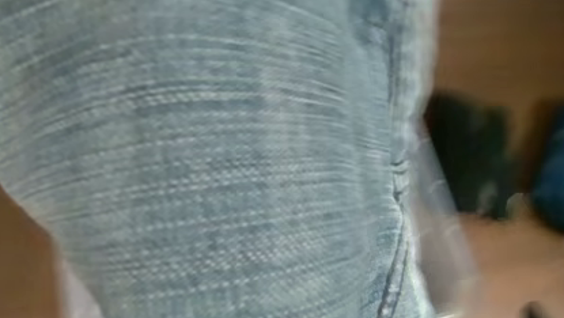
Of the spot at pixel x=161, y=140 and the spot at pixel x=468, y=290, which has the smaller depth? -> Closer: the spot at pixel x=161, y=140
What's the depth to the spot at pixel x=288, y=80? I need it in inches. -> 3.0 inches.
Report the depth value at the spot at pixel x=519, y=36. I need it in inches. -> 33.5 inches or so.
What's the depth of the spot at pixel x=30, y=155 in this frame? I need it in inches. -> Approximately 2.8 inches.
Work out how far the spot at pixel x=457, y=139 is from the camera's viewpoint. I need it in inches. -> 25.6 inches from the camera.
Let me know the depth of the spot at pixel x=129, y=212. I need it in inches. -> The depth is 2.5 inches.
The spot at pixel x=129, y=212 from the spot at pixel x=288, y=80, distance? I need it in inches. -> Close to 1.3 inches.
